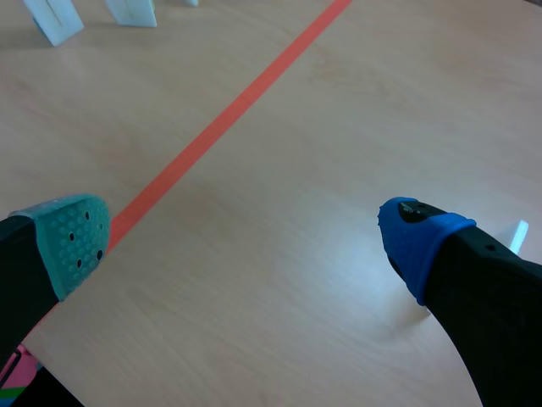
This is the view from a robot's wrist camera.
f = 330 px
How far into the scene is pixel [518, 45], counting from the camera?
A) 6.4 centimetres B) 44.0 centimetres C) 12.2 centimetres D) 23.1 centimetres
B)
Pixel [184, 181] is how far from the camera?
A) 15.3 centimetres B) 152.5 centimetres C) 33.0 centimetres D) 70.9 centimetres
C)
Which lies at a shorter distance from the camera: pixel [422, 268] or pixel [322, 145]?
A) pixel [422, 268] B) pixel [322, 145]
A)
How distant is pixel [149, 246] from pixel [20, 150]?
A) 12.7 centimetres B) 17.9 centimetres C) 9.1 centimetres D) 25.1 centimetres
B)
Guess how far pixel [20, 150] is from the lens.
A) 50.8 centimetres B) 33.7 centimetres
B)
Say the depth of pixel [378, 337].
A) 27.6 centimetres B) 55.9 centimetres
A)
